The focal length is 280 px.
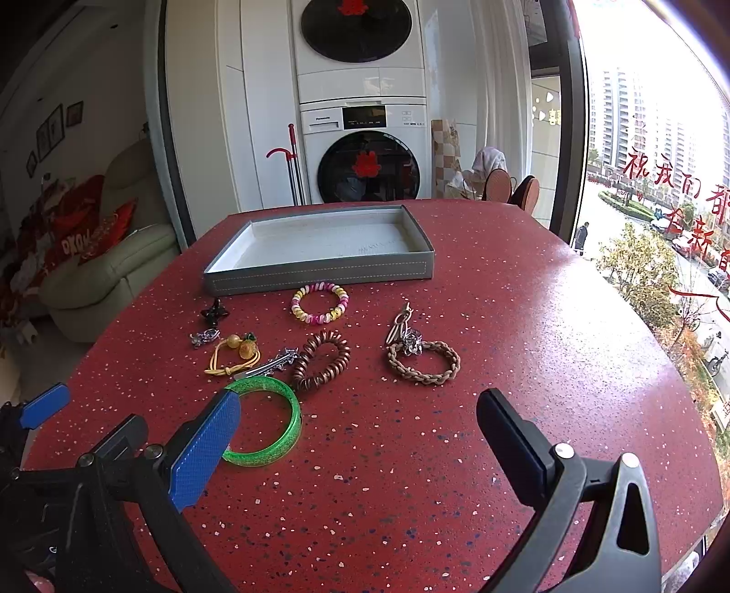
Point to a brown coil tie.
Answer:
(322, 361)

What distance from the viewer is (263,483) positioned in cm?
15.0

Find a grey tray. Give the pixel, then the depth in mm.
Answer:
(320, 275), 324 mm

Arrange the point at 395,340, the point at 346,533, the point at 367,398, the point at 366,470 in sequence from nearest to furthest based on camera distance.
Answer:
the point at 346,533 → the point at 366,470 → the point at 367,398 → the point at 395,340

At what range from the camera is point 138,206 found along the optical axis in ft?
3.700

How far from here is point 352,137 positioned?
111.2 cm

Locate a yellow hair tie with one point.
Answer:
[234, 354]

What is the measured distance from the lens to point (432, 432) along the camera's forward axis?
0.175 metres

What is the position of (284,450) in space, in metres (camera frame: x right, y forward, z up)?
(-0.048, 0.166, -0.092)

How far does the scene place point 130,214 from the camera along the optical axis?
1.099 m

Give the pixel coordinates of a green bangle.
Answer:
[267,420]

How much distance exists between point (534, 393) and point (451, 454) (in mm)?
89

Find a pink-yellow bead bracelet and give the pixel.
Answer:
[320, 304]

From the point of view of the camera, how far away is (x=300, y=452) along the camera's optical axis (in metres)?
0.169

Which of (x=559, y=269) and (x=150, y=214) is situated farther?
(x=150, y=214)

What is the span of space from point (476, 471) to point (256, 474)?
0.143 m

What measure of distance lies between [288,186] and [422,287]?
3.955 feet

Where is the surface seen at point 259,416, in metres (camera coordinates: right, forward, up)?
(-0.074, 0.194, -0.079)

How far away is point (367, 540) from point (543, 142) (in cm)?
164.5

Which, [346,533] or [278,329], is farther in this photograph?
[278,329]

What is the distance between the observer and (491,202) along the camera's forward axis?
60.5 centimetres

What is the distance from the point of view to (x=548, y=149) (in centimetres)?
103.3
